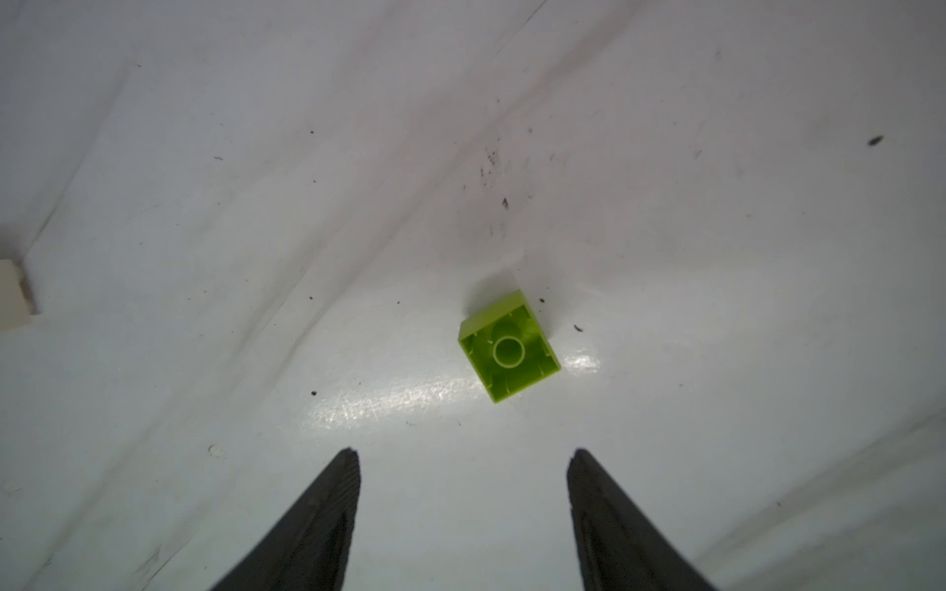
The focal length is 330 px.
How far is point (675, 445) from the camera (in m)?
0.165
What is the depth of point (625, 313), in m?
0.153
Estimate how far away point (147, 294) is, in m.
0.165
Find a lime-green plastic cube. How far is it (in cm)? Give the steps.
Position in the image: (504, 343)
Edge pixels: (473, 365), (541, 328)
Span in the image = sqrt((541 - 473)**2 + (365 - 328)**2) = 77 px
Real span ~ 3.2 cm
Depth = focal length * real span / span in the image = 330 * 3.2 / 77 = 13.7 cm
